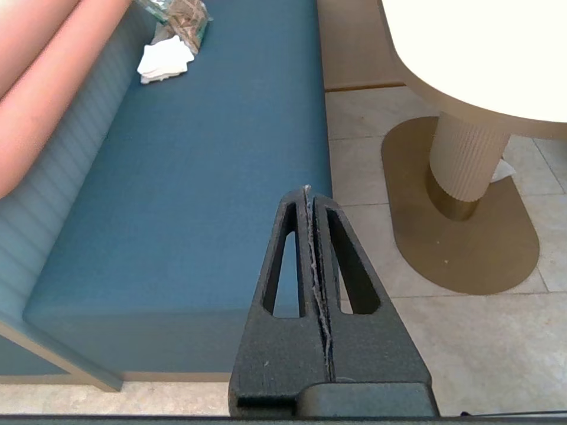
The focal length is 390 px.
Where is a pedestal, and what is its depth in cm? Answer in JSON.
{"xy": [466, 238], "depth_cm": 117.2}
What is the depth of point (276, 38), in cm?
107.9
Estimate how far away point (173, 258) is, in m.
0.667
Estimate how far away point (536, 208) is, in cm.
121.0
